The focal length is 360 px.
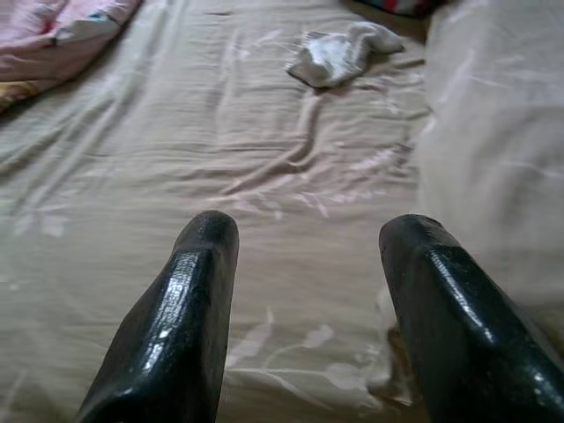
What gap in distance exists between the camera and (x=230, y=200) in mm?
472

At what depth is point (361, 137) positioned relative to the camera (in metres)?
0.529

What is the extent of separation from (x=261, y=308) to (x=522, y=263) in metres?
0.237

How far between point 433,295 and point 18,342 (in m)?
0.448

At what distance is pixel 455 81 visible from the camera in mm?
455

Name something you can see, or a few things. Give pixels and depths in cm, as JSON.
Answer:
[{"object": "white cloth", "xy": [339, 55], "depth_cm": 62.7}]

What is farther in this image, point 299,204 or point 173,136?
point 173,136

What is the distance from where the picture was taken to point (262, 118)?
22.54 inches

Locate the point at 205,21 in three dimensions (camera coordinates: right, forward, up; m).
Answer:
(-0.174, 0.782, 0.423)

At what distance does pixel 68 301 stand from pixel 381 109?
50.9cm

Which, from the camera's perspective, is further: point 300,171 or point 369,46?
point 369,46

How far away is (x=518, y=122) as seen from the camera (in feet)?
1.143

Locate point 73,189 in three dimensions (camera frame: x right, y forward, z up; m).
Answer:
(-0.300, 0.502, 0.031)

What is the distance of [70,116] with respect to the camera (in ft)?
1.975

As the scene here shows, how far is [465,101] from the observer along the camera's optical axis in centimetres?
40.8

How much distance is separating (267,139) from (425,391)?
0.492 metres

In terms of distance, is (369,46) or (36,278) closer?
(36,278)

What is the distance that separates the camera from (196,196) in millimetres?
481
